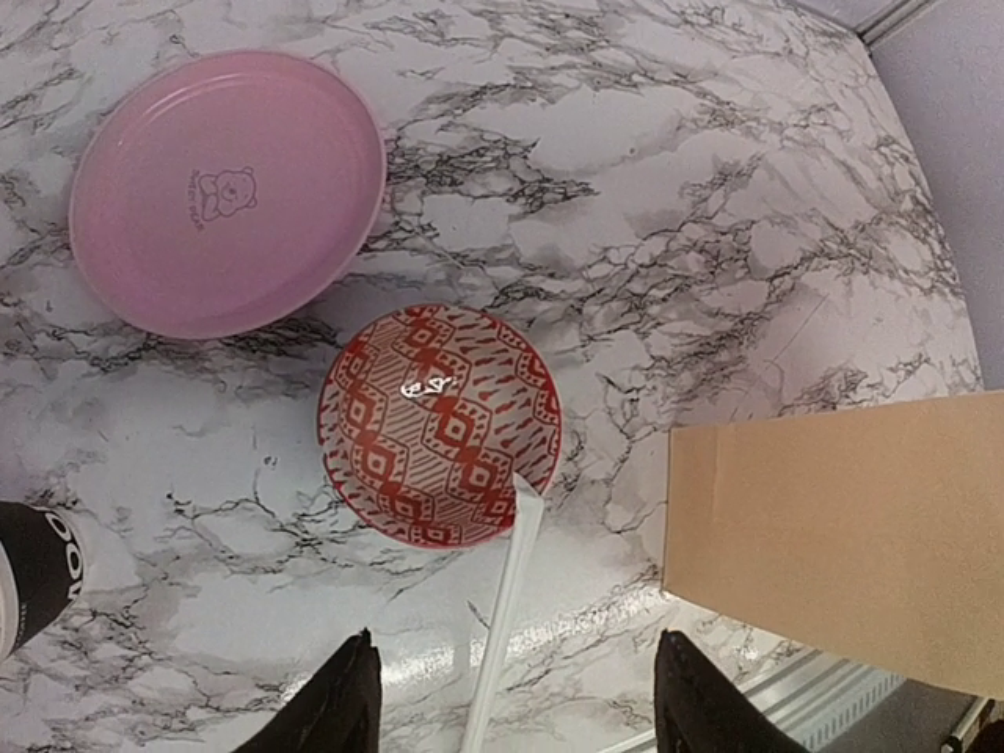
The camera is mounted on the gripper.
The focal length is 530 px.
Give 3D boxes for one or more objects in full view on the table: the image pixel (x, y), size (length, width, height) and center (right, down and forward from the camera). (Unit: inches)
- pink plastic plate: [226, 192]; [7.7, 7.6, 0.9]; [-6.7, -4.6, 10.9] in
- red patterned bowl: [427, 418]; [4.5, 4.5, 2.1]; [-1.4, 1.0, 10.8] in

